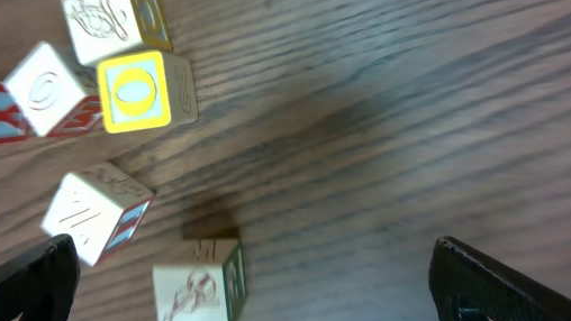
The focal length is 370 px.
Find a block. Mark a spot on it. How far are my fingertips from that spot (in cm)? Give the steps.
Where the fingertips would meet: pixel (251, 255), depth ≈ 9.5 cm
Block: pixel (199, 278), depth ≈ 14.2 cm
Forward = object depth - fingertip depth = 14.2 - 9.5 = 4.7 cm
Right of the fingertips ≈ -2.0 cm
Down from the fingertips ≈ 2.7 cm
Straight-line distance = √(forward² + right² + down²) = √(4.7² + (-2.0)² + 2.7²) = 5.8 cm
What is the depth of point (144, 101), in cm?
14.3
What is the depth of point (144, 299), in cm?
18.2
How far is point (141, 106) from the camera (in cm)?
14.3
